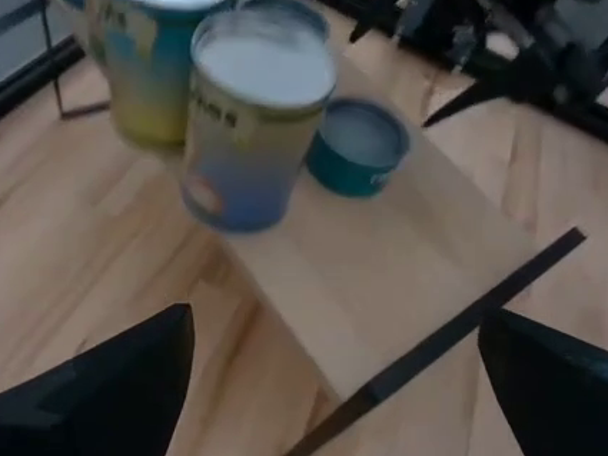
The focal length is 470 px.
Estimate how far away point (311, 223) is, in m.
0.29
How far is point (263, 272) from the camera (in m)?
0.27
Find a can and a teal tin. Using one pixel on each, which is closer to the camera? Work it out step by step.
Can: pixel (265, 69), depth ≈ 21.0 cm
Teal tin: pixel (361, 146), depth ≈ 31.1 cm
Depths: 21.0 < 31.1
Closer to the camera: can
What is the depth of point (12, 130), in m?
0.45
